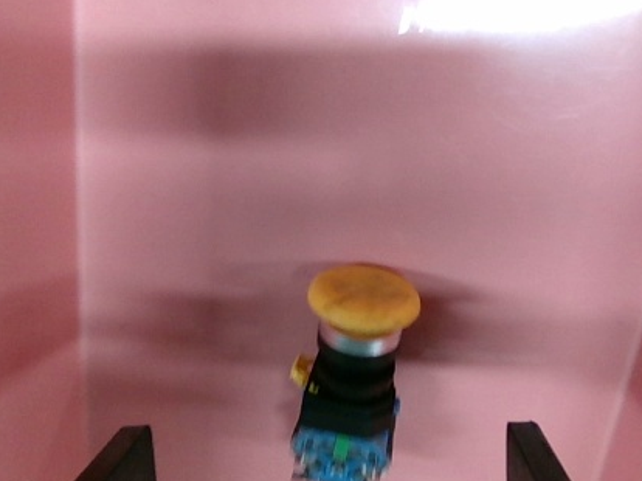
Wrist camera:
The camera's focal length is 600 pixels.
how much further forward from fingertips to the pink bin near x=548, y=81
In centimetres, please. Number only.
4.3

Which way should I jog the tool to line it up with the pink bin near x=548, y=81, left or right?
right

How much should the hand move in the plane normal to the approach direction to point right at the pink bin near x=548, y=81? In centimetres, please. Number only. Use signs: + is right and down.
(6.9, -10.1)

